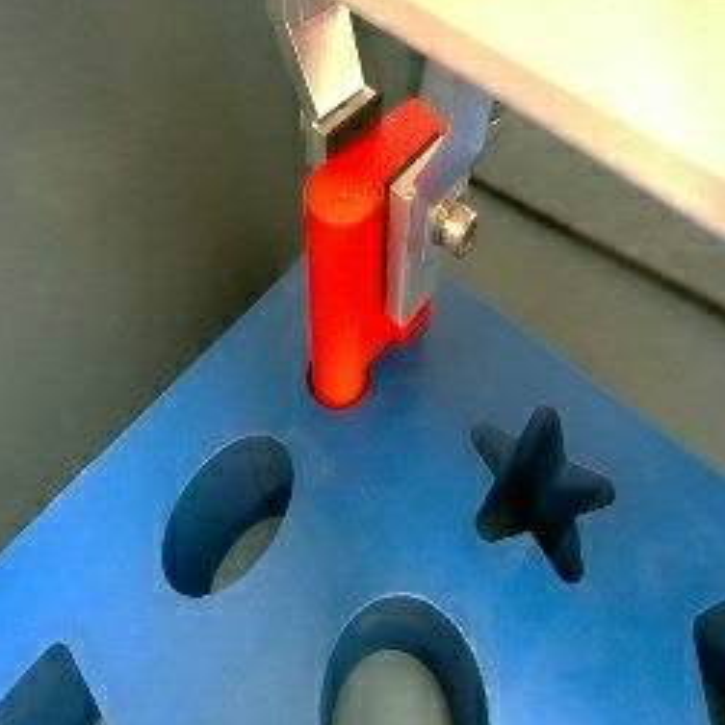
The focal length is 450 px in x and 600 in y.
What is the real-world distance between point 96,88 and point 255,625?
0.507ft

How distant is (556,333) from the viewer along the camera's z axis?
0.239m

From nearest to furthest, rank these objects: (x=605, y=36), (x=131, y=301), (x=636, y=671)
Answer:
(x=605, y=36)
(x=636, y=671)
(x=131, y=301)

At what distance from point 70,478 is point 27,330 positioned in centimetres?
5.2

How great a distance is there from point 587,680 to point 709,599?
4.3 centimetres

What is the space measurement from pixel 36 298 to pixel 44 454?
4.9 cm

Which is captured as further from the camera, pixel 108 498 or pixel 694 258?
pixel 694 258

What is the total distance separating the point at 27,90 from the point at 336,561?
15.6cm

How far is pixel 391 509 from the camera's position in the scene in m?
0.143

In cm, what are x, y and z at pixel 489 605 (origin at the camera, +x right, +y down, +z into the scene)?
(3.6, 5.2, 12.9)

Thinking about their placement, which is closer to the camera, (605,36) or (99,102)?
(605,36)

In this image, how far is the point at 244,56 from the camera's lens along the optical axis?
0.208 meters

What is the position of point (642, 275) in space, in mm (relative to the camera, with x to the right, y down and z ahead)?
(159, -37, 257)

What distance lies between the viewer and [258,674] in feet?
0.391

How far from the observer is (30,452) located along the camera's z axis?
174 millimetres

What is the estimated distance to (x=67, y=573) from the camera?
133 mm

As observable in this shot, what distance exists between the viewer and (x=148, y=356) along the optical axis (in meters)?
0.205

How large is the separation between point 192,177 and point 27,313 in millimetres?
79

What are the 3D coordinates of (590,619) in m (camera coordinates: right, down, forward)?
(0.064, 0.054, 0.127)

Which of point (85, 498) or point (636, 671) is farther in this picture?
point (85, 498)

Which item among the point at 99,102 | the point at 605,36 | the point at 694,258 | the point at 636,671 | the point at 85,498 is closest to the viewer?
the point at 605,36

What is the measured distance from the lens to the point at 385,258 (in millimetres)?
131

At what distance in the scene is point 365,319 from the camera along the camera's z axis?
0.455 feet
